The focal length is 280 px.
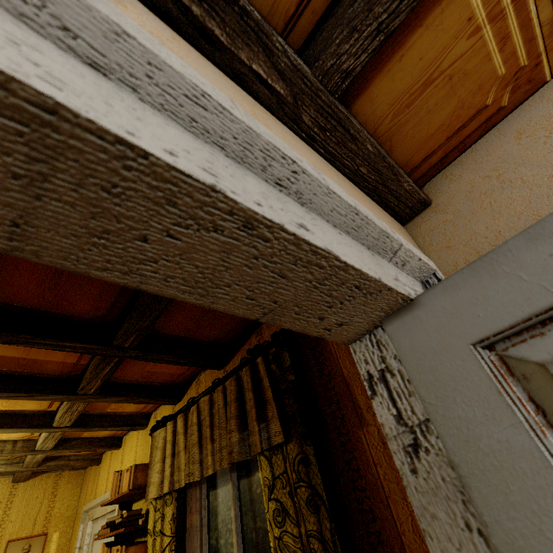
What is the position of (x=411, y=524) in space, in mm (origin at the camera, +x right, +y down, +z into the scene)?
(507, 929, 1037)

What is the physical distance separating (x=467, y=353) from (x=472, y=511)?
0.89 ft

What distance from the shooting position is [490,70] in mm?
1064

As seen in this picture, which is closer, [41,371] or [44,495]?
[41,371]

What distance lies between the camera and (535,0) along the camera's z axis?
0.92 meters

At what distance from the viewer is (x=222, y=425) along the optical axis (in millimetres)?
1765

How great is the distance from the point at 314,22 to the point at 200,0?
363 mm

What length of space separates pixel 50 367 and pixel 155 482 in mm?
1183

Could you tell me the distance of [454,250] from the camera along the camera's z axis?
1221 millimetres

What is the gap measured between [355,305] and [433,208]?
1028mm

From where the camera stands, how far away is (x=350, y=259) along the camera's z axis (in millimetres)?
514

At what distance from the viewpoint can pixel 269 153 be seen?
45cm

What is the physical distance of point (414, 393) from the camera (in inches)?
24.2

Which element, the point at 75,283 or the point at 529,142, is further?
the point at 75,283

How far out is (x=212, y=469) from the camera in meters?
1.70

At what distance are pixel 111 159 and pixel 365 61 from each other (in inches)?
36.1

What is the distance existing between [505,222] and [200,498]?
2.57m

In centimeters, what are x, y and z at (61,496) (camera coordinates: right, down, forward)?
(-323, 331, 416)

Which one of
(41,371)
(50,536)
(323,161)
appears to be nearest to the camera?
(323,161)

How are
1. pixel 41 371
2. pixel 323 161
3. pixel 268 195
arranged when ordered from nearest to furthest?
pixel 268 195, pixel 323 161, pixel 41 371

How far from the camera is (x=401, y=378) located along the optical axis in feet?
2.12

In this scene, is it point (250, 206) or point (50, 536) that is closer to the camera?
point (250, 206)

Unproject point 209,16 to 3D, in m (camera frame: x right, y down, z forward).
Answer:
(-0.17, -0.67, 0.72)
